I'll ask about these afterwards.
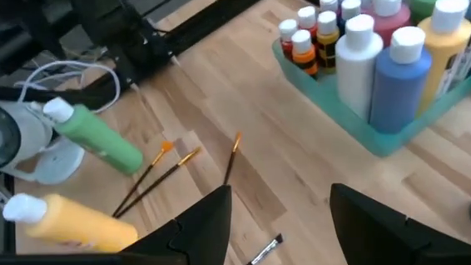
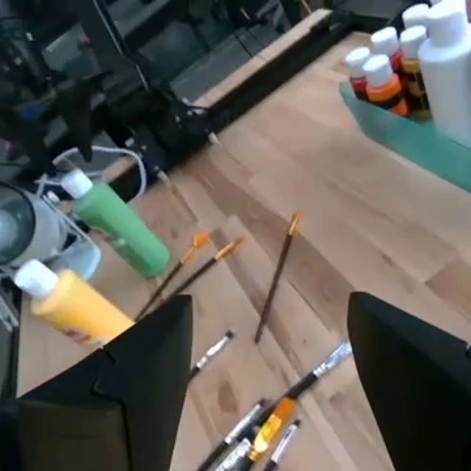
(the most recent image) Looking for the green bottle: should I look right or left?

Left

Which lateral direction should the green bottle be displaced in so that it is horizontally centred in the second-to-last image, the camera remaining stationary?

Right

